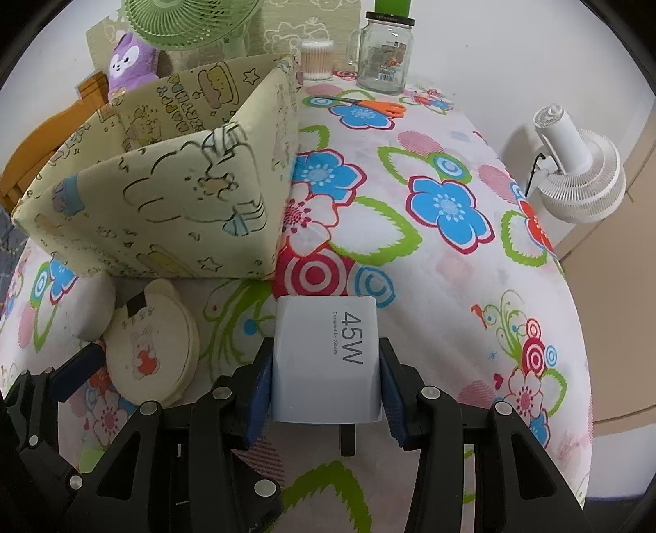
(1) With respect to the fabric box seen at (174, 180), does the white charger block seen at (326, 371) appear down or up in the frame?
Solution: down
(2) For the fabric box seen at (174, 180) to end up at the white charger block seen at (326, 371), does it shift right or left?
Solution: right
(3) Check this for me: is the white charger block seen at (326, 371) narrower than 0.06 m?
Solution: Yes.
